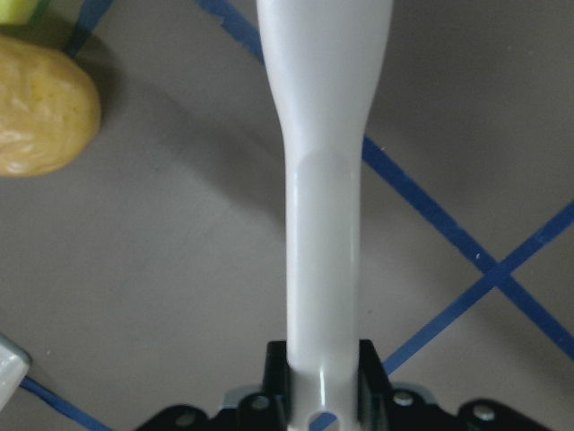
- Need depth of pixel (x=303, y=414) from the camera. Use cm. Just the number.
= 13.5
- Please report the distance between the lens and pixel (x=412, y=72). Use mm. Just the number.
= 194
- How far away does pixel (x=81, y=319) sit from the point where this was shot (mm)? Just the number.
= 237
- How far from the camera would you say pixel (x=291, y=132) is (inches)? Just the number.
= 5.1
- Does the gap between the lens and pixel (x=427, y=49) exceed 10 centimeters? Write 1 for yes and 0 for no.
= 1
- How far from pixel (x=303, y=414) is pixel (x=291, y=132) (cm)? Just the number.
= 9.1
